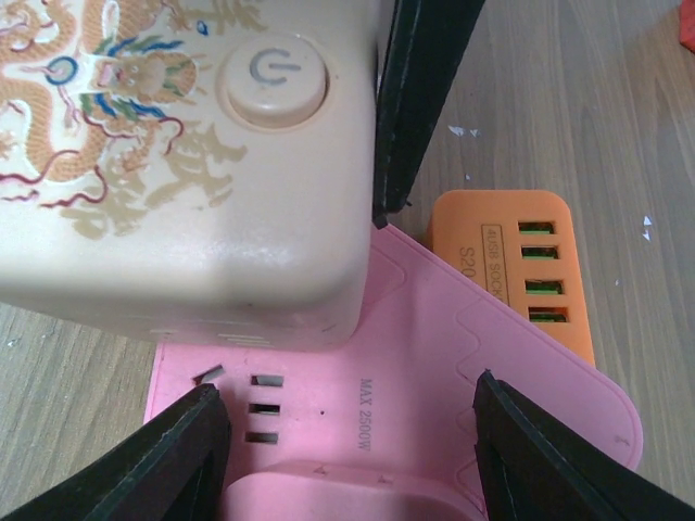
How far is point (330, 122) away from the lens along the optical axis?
0.054 m

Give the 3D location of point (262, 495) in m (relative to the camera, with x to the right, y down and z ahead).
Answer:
(-0.016, 0.043, 0.077)

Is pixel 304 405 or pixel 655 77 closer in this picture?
pixel 304 405

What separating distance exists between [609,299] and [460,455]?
6.17 inches

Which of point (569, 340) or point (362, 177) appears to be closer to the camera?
point (362, 177)

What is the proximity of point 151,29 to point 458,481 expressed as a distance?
3.86 inches

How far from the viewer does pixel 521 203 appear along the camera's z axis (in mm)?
147

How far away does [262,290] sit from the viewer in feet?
0.159

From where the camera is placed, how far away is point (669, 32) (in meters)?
0.321

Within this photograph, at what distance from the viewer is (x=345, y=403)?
95mm

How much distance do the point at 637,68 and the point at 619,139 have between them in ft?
0.251

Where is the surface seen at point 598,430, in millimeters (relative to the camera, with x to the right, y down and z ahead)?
(56, 38, 94)

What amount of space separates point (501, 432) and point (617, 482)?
0.026 metres

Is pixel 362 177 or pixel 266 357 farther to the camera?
pixel 266 357

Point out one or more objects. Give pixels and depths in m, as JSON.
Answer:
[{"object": "plate", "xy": [434, 358], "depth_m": 0.099}, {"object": "plug", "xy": [348, 499], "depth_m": 0.075}]

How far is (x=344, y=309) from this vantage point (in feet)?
0.205

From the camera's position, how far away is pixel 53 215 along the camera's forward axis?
0.048 metres

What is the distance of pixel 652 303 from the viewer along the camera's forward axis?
0.216 meters
